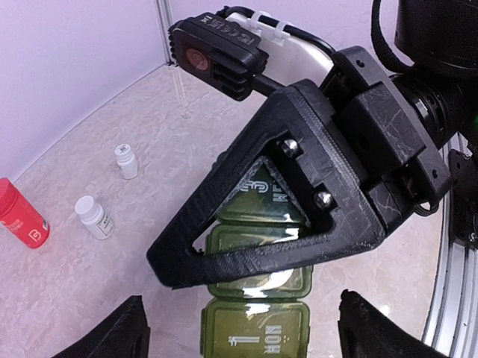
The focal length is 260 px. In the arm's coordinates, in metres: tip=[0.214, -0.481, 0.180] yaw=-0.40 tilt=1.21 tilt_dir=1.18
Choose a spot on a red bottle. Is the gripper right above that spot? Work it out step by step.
Red bottle: pixel (20, 218)
Spot straight below the gripper: (243, 309)
Error right in the picture ≈ -0.301 m
Error up in the picture ≈ 0.121 m
Picture right, in the arm's axes = (cos(yaw), sin(yaw)) = (cos(-0.40), sin(-0.40)) = (0.921, -0.389)
Picture up, in the arm's axes = (-sin(yaw), cos(yaw)) = (0.389, 0.921)
Move = error right · picture right + error up · picture up = -0.301 · (0.921, -0.389) + 0.121 · (0.389, 0.921) = (-0.230, 0.229) m
New position = tip + move = (0.214, -0.481) + (-0.230, 0.229) = (-0.016, -0.252) m
Distance to move = √((-0.230)² + 0.229²) = 0.325 m
Lined up (within 0.02 m)? 0.325 ≥ 0.02, so no
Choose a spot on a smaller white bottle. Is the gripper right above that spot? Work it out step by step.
Smaller white bottle: pixel (97, 220)
Spot straight below the gripper: (243, 309)
Error right in the picture ≈ -0.183 m
Error up in the picture ≈ 0.137 m
Picture right, in the arm's axes = (cos(yaw), sin(yaw)) = (cos(-0.40), sin(-0.40)) = (0.921, -0.389)
Picture up, in the arm's axes = (-sin(yaw), cos(yaw)) = (0.389, 0.921)
Move = error right · picture right + error up · picture up = -0.183 · (0.921, -0.389) + 0.137 · (0.389, 0.921) = (-0.115, 0.197) m
New position = tip + move = (0.214, -0.481) + (-0.115, 0.197) = (0.099, -0.284) m
Distance to move = √((-0.115)² + 0.197²) = 0.228 m
Lined up (within 0.02 m)? 0.228 ≥ 0.02, so no
